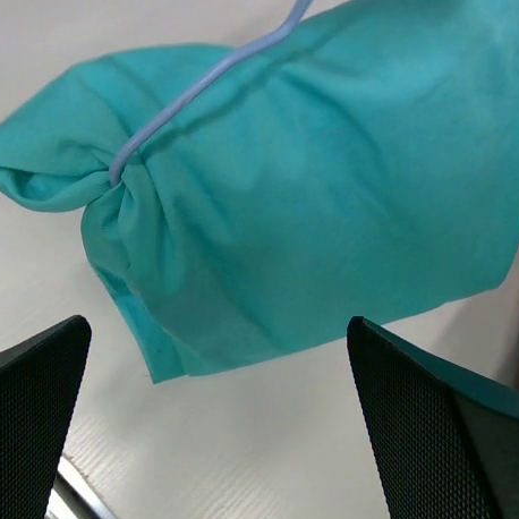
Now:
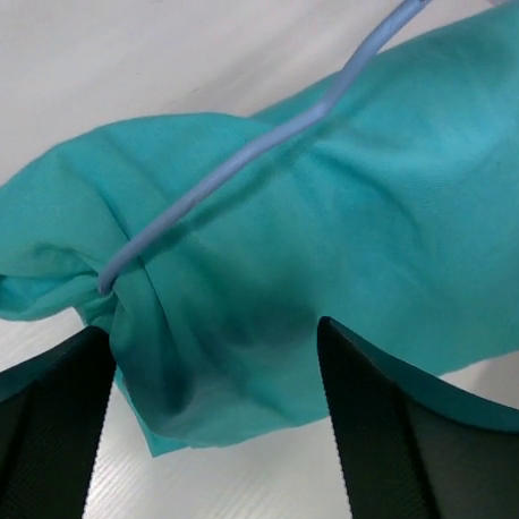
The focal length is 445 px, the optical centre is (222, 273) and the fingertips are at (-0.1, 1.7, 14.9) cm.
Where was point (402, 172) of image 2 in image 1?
[360, 96]
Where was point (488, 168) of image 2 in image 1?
[436, 98]
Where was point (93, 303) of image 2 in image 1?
[105, 196]
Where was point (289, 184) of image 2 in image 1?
[263, 101]
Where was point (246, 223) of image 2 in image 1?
[228, 132]
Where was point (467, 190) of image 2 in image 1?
[418, 118]
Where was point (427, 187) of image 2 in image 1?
[383, 111]
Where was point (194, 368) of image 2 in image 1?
[187, 262]
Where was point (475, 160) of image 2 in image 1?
[423, 89]
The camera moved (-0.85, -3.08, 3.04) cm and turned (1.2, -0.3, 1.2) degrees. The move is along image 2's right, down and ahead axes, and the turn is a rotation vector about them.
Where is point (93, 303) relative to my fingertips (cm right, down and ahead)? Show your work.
Same point in image 1: (105, 196)
Lens distortion: small
Without the rotation = (105, 196) rotated by (-1.2, 0.3, -1.2) degrees = (106, 208)
Shift in y = 208 - 303 = -95 px
Pixels from centre = 208 - 273 = -65 px
Depth = (focal length * move down - pixels from centre * move ahead) / shift = (445 * (-3.08) - (-65) * 3.04) / (-95) = (-1370.6 - (-197.6)) / (-95) = -1173 / (-95) = 12.3 cm
Right of the camera = (x - centre x) * depth / focal length = (93 - 222) * 12.3 / 445 = -3.6 cm
Down from the camera = (y - centre y) * depth / focal length = (303 - 273) * 12.3 / 445 = 0.8 cm
From the fingertips = (right, down, depth) - fingertips = (-3.6, 0.8, 12.3) - (-0.1, 1.7, 14.9) = (-3.5, -0.9, -2.6) cm
Is that point where the fingertips would close? no
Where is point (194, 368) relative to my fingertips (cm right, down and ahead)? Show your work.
Same point in image 1: (187, 262)
Lens distortion: small
Without the rotation = (187, 262) rotated by (-1.2, 0.3, -1.2) degrees = (189, 272)
Shift in y = 272 - 368 = -96 px
Pixels from centre = 272 - 273 = -1 px
Depth = (focal length * move down - pixels from centre * move ahead) / shift = (445 * (-3.08) - (-1) * 3.04) / (-96) = (-1370.6 - (-3.04)) / (-96) = -1367.56 / (-96) = 14.2 cm
Right of the camera = (x - centre x) * depth / focal length = (194 - 222) * 14.2 / 445 = -0.9 cm
Down from the camera = (y - centre y) * depth / focal length = (368 - 273) * 14.2 / 445 = 3.0 cm
From the fingertips = (right, down, depth) - fingertips = (-0.9, 3.0, 14.2) - (-0.1, 1.7, 14.9) = (-0.8, 1.3, -0.7) cm
Is that point where the fingertips would close? yes
